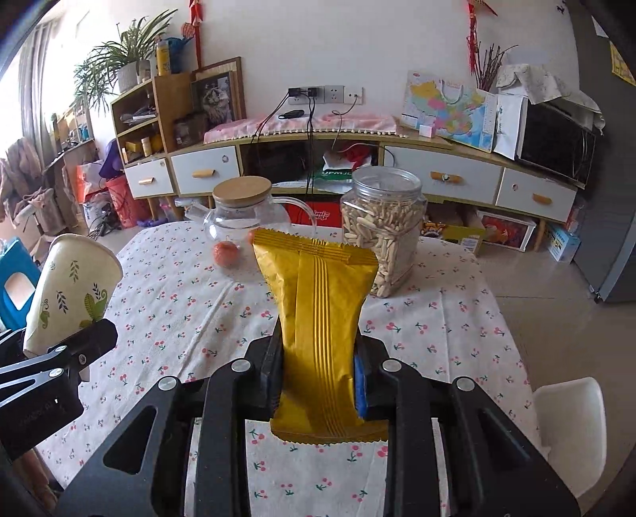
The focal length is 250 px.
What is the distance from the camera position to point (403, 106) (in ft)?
2.778

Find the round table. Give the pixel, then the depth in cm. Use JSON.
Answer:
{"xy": [437, 318], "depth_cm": 28.0}

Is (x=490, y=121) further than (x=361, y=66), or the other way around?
(x=361, y=66)

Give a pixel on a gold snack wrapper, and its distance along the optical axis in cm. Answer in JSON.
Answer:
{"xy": [318, 314], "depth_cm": 9.8}

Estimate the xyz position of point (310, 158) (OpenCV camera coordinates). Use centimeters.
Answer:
(-3.1, -41.0, 93.4)

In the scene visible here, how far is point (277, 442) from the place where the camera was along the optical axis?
0.180 meters

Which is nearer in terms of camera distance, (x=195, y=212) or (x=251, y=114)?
(x=195, y=212)

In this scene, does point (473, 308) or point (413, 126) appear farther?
point (413, 126)

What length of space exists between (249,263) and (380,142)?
645 mm

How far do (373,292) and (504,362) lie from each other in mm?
206

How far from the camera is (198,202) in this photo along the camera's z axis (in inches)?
42.08

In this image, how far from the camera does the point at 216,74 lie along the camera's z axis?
2.885 ft

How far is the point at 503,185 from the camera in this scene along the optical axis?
28.45 inches

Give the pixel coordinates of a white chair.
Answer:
(569, 422)

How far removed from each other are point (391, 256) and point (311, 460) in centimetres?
23.5

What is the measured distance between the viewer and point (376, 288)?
31.7 cm

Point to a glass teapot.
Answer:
[243, 215]

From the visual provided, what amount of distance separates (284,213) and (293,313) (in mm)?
276

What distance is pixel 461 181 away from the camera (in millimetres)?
770

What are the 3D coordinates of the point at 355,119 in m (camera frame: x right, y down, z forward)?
(0.136, -0.516, 0.789)

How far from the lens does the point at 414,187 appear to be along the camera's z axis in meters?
0.247
